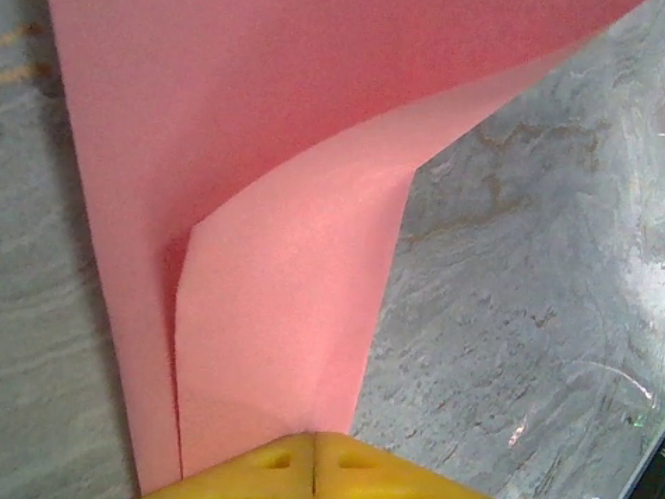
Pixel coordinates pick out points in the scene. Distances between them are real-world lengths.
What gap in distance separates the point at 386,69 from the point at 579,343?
0.13 m

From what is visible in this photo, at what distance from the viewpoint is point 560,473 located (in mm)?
197

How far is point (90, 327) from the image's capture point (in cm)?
6.2

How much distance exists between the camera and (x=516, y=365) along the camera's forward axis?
14.9cm

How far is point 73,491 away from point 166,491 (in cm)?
1.1

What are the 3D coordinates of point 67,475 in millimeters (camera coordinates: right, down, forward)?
(-32, 27, 63)

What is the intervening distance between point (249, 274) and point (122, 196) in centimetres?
2.1

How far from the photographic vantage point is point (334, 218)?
84 mm

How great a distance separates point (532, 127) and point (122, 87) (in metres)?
0.10

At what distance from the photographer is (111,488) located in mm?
68

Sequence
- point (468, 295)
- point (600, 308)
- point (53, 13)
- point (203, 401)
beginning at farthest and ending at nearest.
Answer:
point (600, 308) > point (468, 295) > point (203, 401) > point (53, 13)

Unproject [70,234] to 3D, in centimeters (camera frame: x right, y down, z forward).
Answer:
(-2.8, -0.2, 5.8)

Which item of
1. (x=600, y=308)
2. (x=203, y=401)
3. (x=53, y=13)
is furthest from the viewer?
(x=600, y=308)

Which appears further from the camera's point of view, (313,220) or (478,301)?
(478,301)

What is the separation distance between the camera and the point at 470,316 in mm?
125

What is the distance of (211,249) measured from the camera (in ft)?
0.23

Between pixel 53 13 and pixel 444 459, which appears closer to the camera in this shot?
pixel 53 13

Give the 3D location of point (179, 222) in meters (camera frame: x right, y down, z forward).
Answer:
(-0.018, -0.003, 0.065)

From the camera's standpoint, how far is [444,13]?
0.09 metres

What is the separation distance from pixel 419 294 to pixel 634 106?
0.11 metres

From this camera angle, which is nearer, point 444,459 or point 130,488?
point 130,488

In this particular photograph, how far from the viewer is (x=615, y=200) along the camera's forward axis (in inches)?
6.93
